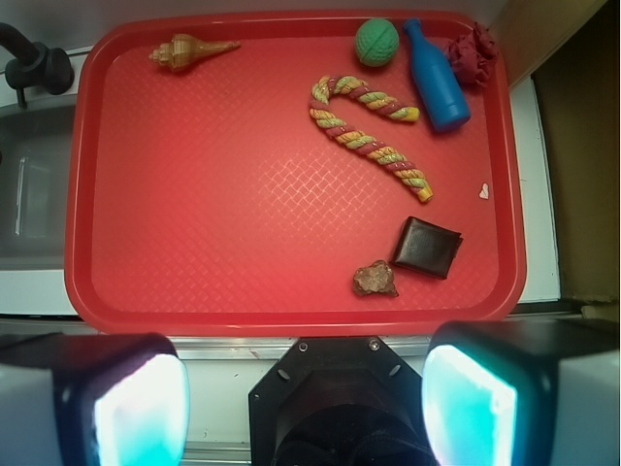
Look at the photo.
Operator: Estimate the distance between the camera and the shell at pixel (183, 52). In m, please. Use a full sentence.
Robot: The shell at pixel (183, 52) appears at a camera distance of 0.288 meters.
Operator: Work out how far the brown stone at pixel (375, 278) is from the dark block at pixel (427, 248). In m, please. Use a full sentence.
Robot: The segment joining the brown stone at pixel (375, 278) and the dark block at pixel (427, 248) has a length of 0.050 meters.
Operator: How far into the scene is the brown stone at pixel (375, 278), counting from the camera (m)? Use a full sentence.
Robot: The brown stone at pixel (375, 278) is at a depth of 0.265 meters.
